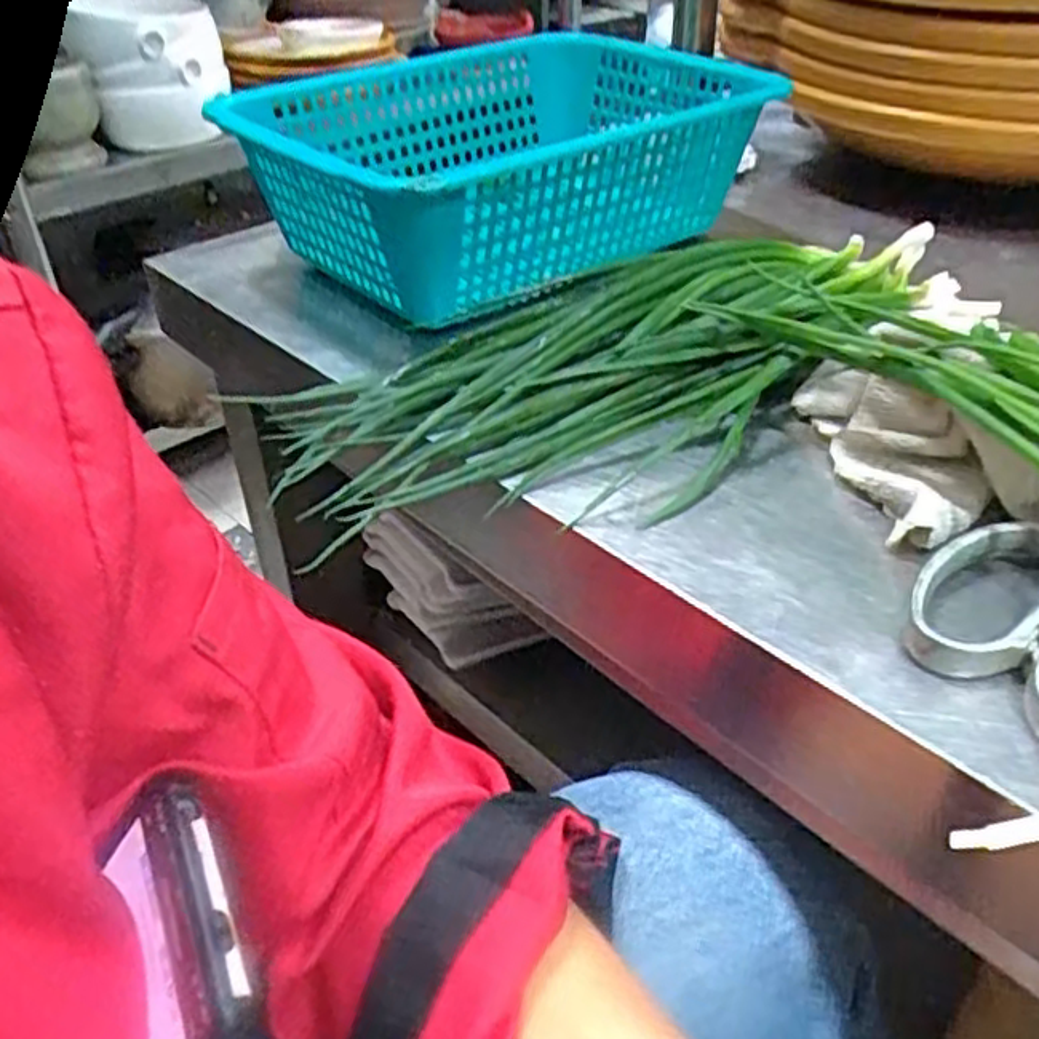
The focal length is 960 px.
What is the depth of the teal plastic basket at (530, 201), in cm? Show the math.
Endpoints: (261, 198), (788, 95)
Physical size: about 31.6 cm
Size in pixels = sqrt((788 - 261)^2 + (198 - 95)^2) = 537 px
Depth = focal length * physical size / size in pixels = 960 * 31.6 / 537 = 56.5 cm
